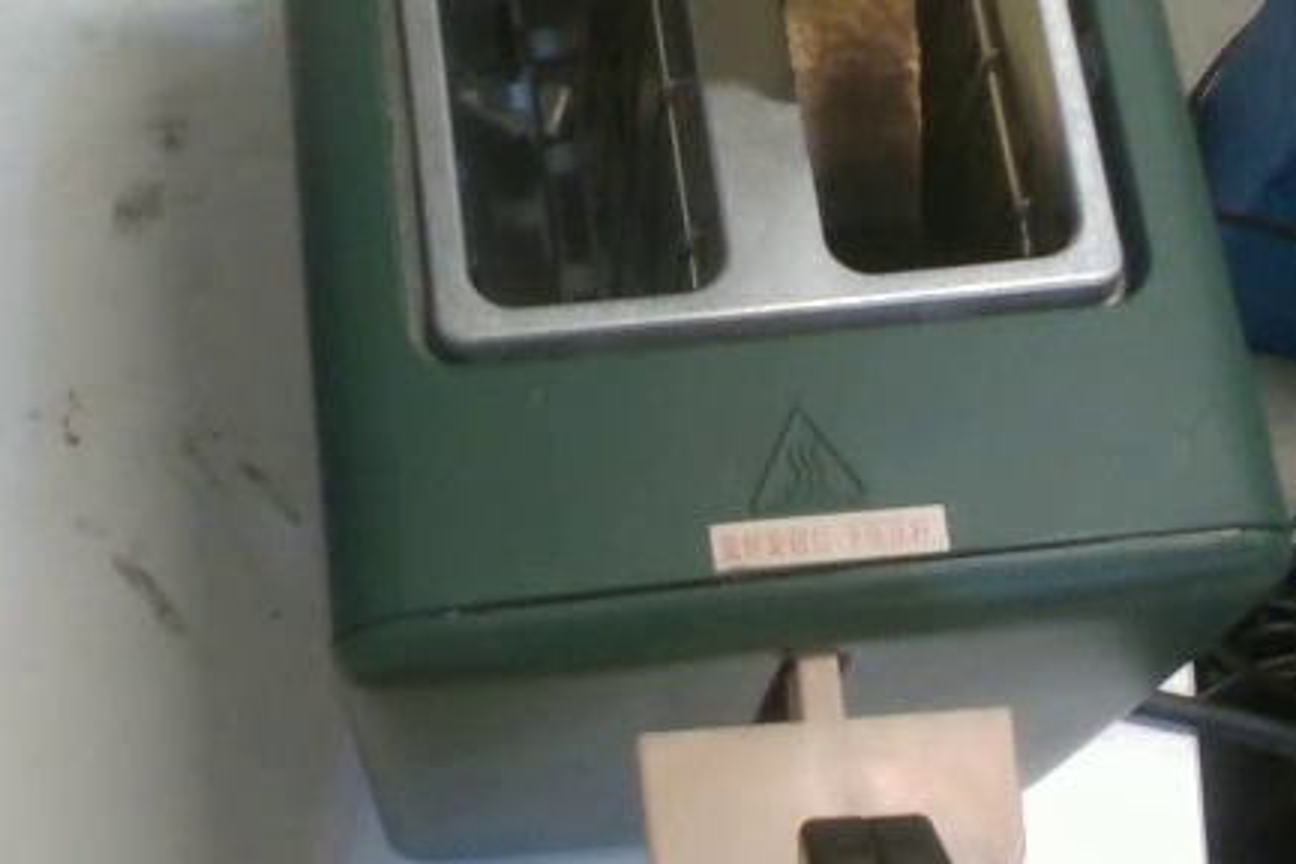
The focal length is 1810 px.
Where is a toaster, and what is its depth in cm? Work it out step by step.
Pixel: (772, 310)
Opposite edges: (316, 386), (1234, 311)
Size in pixels = √((1234 − 316)² + (386 − 311)²) = 921 px
Real size ≈ 12.1 cm
Depth = focal length × real size ÷ size in pixels = 1810 × 12.1 ÷ 921 = 23.8 cm
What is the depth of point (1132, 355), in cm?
23.7
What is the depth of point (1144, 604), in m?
0.24
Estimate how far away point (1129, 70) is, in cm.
25.1
